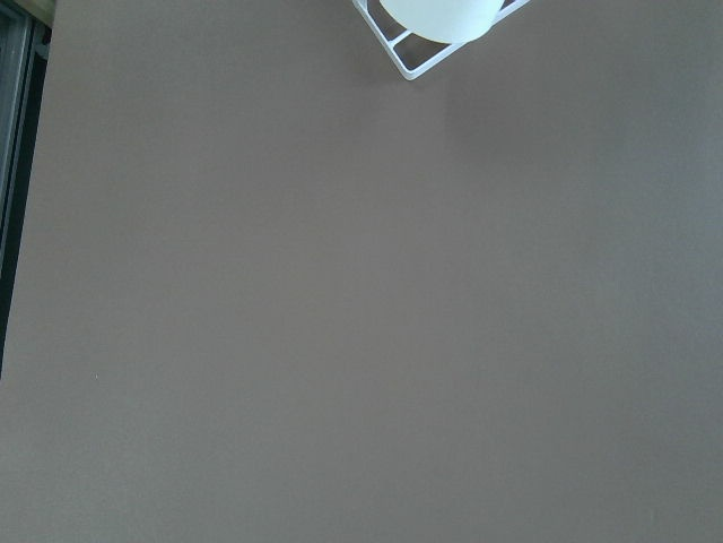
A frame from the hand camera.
From the viewpoint of this photo, pixel (205, 350) is 15.0 inches away.
From the lens, pixel (171, 85) is about 14.9 inches away.
Pixel (486, 485) sits 14.6 inches from the camera.
